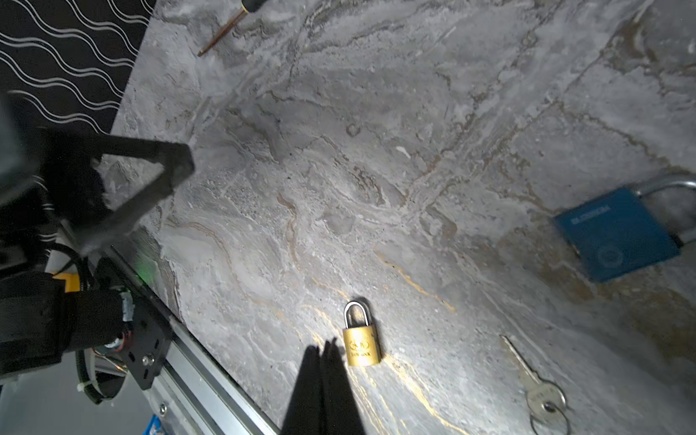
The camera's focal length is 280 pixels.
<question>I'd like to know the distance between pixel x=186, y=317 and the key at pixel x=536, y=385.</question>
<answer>12.6 inches.</answer>
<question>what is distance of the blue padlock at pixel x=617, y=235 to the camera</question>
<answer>6.3 inches.</answer>
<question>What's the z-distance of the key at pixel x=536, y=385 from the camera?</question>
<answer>7.0 inches.</answer>
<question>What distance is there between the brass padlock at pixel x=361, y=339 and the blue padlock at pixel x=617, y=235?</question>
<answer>6.3 inches.</answer>
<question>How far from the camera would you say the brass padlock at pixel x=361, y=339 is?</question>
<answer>8.4 inches.</answer>
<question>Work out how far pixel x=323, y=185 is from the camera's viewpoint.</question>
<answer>10.0 inches.</answer>
